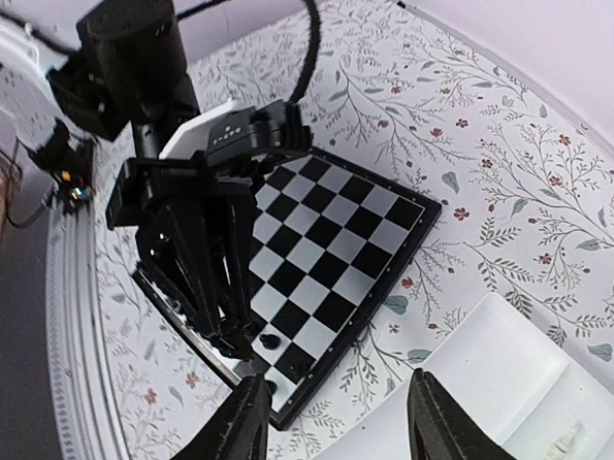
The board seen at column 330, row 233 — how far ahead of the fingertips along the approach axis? The axial distance from the jaws to the board seen at column 330, row 233 is 10.6 inches.
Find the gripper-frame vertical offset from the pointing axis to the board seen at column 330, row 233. The up/down offset of the board seen at column 330, row 233 from the tool axis, in the end effector's frame, is 3.8 inches down.
